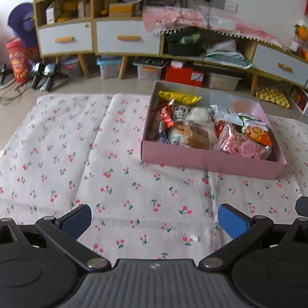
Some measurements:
Tell me how far into the scene pixel <113, 78> sits, measured from the camera.
Answer: 113.7 cm
distance from camera to the cherry-print cloth near <109, 170>?
Answer: 28.9 cm
From where the camera is, is the pink box near <211, 162> the more distant one compared to pixel <261, 49>? Write 1 for yes and 0 for no.
Answer: 0
Any idea how far pixel <261, 49> is from the pink box near <211, 162>?
Answer: 98.9 cm
Can you tell me whether pixel <132, 79> or pixel <130, 151> is closer to the camera?
Answer: pixel <130, 151>
Estimate the camera's range to pixel <269, 25>.
Answer: 93.8 cm
